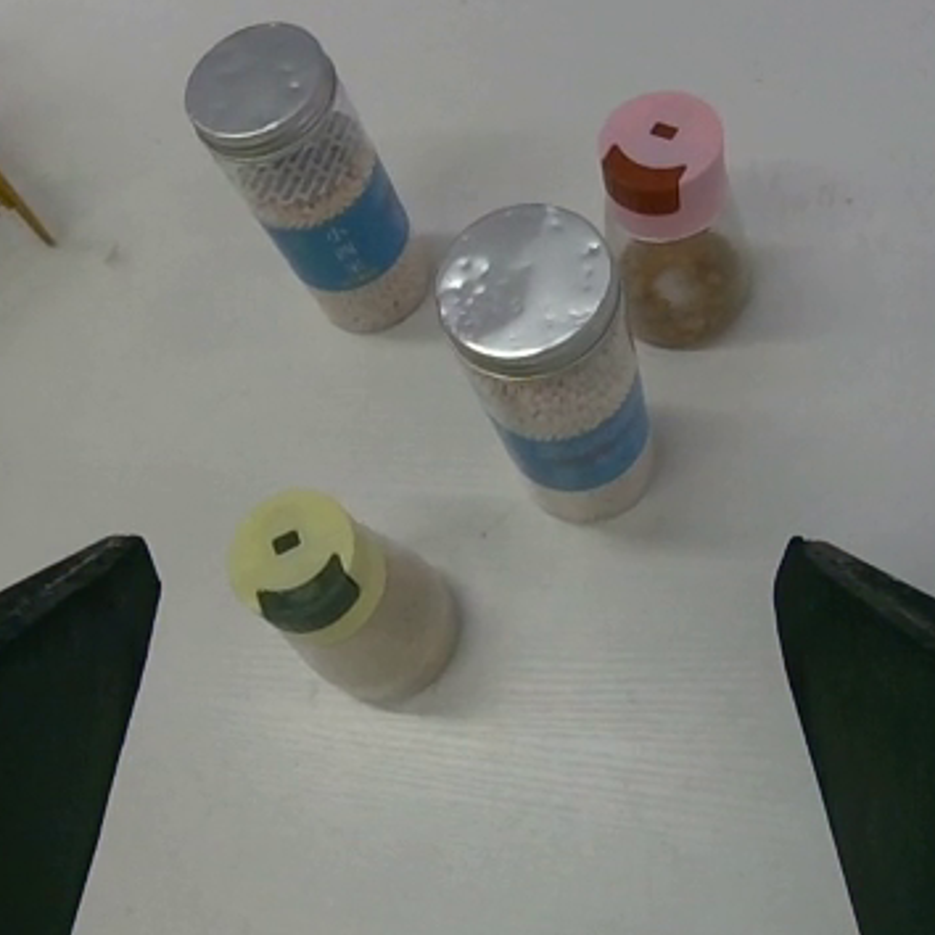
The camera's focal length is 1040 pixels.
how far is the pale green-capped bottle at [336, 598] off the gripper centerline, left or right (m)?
Left by 0.041 m.
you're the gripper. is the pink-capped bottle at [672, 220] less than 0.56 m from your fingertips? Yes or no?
Yes.
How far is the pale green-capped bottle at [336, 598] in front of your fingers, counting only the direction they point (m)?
Approximately 0.099 m.
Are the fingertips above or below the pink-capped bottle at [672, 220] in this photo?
Below.
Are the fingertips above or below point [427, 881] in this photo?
Above.
